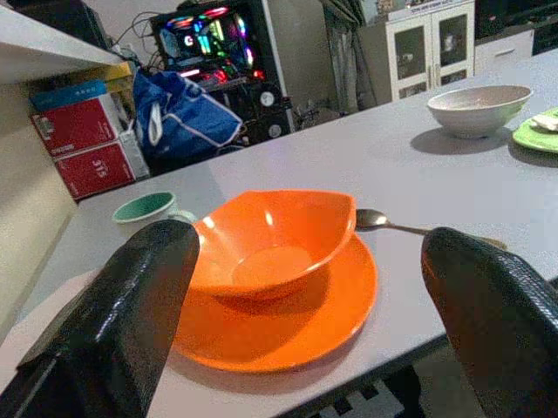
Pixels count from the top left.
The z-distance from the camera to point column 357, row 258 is 35.5 centimetres.
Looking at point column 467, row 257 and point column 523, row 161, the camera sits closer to point column 467, row 257.
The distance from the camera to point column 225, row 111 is 96.9 centimetres.
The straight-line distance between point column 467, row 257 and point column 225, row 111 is 95.3 centimetres.
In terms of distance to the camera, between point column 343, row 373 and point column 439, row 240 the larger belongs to point column 343, row 373.
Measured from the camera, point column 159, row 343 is 7.7 centimetres away.
